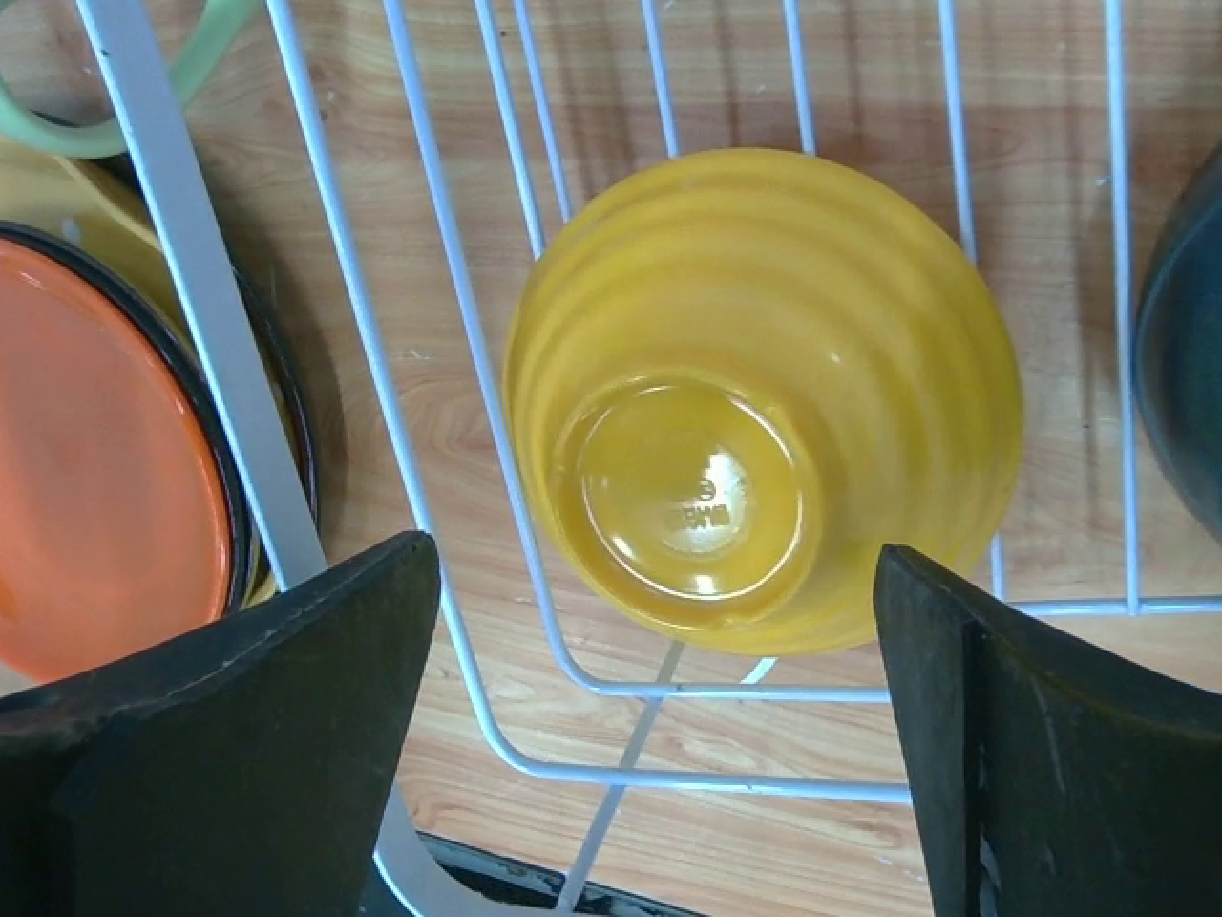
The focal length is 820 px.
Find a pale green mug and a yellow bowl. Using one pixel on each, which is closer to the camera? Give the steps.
Pale green mug: pixel (94, 138), depth ≈ 18.6 cm
Yellow bowl: pixel (762, 373), depth ≈ 14.7 cm
Depths: 14.7 < 18.6
Answer: yellow bowl
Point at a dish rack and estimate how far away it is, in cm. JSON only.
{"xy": [262, 463], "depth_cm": 13.6}
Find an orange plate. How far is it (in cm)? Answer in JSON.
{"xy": [54, 505], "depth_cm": 27.1}
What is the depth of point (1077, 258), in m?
0.192
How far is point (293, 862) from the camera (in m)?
0.095
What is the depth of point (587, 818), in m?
0.300
